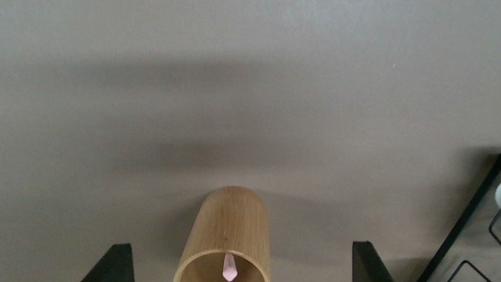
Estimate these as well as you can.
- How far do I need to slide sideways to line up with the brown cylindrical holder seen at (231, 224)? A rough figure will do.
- Left 22 mm.
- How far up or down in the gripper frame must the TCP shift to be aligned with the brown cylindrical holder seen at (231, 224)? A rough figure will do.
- Down 65 mm.
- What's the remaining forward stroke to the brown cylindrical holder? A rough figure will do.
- About 171 mm.
